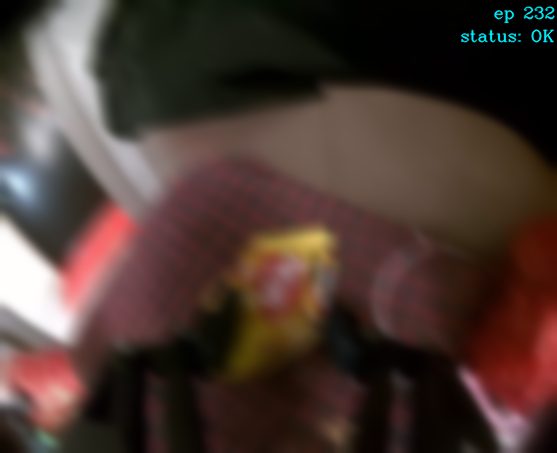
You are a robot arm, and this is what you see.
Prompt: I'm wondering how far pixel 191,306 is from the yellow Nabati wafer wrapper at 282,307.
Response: 0.077 meters

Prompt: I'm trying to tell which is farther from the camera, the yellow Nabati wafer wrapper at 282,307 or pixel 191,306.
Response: pixel 191,306

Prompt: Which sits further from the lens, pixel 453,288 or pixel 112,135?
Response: pixel 112,135

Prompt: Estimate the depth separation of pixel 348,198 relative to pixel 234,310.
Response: 0.068 meters

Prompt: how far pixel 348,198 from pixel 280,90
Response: 0.099 meters

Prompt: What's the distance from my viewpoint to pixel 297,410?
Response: 0.086 meters

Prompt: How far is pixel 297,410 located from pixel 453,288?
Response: 0.119 meters

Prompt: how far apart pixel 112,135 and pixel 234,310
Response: 0.276 meters

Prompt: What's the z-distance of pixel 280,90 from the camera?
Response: 0.114 meters

